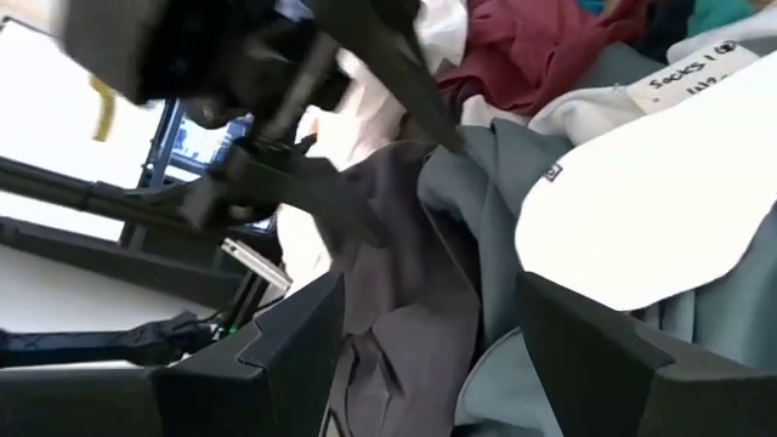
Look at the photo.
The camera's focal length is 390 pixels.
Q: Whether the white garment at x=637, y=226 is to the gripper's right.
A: yes
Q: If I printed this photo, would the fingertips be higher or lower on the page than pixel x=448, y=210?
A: lower
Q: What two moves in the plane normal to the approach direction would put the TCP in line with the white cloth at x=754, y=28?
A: right by 17.2 centimeters and up by 7.7 centimeters
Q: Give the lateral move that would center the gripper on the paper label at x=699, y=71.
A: right by 14.2 centimeters
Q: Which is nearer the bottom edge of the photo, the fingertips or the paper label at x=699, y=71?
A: the fingertips
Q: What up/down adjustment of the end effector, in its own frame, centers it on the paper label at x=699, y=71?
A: up by 5.7 centimeters
